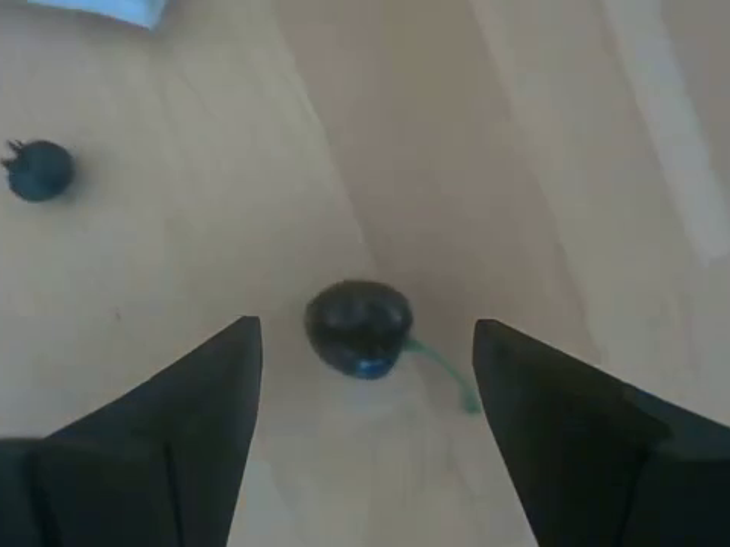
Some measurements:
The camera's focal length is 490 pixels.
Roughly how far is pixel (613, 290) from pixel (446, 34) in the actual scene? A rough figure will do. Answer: around 0.09 meters
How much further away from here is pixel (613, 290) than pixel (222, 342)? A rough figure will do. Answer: around 0.05 meters
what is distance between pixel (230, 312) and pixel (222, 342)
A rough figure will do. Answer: around 0.04 meters
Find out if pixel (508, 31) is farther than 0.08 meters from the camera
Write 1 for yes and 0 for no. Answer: 1
